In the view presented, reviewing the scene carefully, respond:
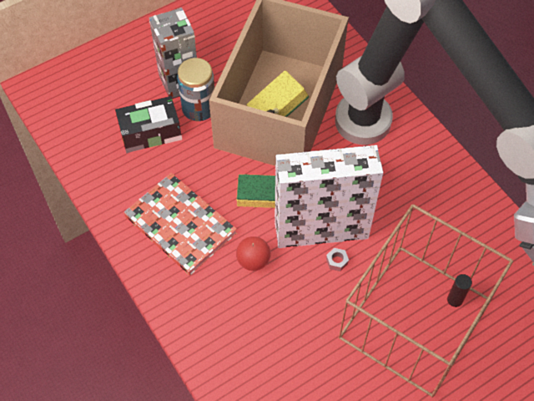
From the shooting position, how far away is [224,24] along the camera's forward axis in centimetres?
200.7

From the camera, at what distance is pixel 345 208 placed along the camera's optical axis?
159.7cm

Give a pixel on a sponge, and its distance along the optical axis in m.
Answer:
(256, 190), 1.737 m

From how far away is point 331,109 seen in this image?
1.88 m

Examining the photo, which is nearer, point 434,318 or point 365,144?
point 434,318

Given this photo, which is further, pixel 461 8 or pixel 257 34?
pixel 257 34

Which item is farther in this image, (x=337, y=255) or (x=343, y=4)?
(x=343, y=4)

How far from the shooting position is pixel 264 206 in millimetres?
1751

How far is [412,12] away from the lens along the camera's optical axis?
4.590ft

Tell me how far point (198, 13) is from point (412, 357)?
96.0 centimetres

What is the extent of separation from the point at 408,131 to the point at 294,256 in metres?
0.40

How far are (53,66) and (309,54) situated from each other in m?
0.59

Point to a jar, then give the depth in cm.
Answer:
[195,88], 176.4 cm

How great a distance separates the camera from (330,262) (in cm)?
166.9

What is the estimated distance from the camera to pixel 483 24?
3.02 metres

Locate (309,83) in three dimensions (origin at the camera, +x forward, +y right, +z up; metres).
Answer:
(1.914, 0.097, 0.262)

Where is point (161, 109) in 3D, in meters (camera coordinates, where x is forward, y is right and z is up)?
(1.799, -0.224, 0.192)

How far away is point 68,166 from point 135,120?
175mm

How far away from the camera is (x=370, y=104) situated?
1.70m
